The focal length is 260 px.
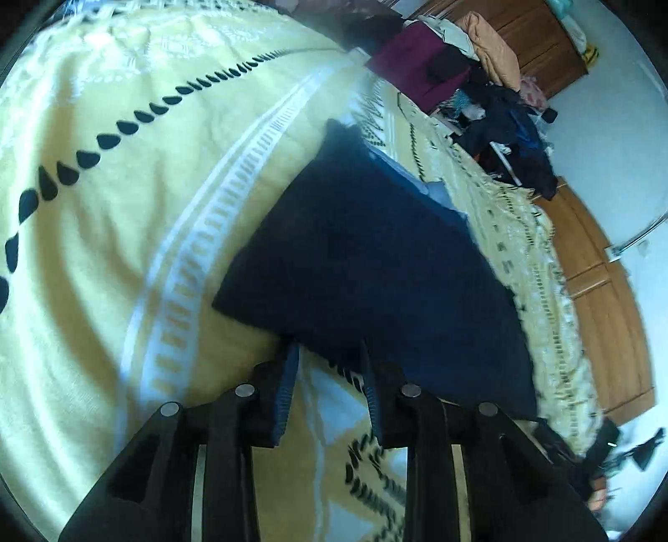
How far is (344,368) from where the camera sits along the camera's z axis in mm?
137

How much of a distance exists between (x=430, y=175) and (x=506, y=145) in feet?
4.280

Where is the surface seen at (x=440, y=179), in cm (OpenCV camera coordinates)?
(24.4, -22.2, 51.6)

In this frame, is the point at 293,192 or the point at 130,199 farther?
the point at 293,192

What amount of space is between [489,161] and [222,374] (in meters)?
1.744

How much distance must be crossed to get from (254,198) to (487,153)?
163.7 centimetres

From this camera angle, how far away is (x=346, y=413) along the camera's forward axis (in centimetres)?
12.3

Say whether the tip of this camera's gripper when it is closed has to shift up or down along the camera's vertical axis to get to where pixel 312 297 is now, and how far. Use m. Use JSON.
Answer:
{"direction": "up", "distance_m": 0.024}

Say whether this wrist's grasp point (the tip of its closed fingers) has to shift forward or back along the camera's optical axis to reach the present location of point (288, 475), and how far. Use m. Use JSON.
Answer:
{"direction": "back", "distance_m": 0.041}

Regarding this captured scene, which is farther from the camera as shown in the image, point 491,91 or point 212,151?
point 491,91

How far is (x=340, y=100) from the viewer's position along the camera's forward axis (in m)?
0.357

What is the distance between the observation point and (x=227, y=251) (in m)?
0.126

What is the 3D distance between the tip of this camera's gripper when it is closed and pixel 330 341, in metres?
0.002

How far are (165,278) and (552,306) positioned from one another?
3.634ft

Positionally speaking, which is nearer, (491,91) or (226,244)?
(226,244)

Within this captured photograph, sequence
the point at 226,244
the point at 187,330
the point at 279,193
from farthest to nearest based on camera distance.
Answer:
the point at 279,193
the point at 226,244
the point at 187,330

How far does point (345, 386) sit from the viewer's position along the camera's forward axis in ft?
0.429

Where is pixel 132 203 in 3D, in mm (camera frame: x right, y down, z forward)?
(-103, -38, 98)

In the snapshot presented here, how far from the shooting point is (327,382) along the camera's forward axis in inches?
4.97

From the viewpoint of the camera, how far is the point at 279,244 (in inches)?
5.67

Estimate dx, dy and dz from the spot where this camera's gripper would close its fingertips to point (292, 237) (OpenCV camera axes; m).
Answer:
(-0.024, -0.059, 0.020)

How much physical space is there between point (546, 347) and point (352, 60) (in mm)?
1229

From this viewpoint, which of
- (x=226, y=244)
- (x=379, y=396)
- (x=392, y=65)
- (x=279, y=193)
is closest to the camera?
(x=379, y=396)

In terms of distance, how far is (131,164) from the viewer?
102 mm

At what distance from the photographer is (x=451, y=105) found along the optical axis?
1246 millimetres

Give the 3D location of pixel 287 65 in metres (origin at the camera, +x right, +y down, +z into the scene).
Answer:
(-0.074, -0.348, 0.308)

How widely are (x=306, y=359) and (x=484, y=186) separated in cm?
135.6
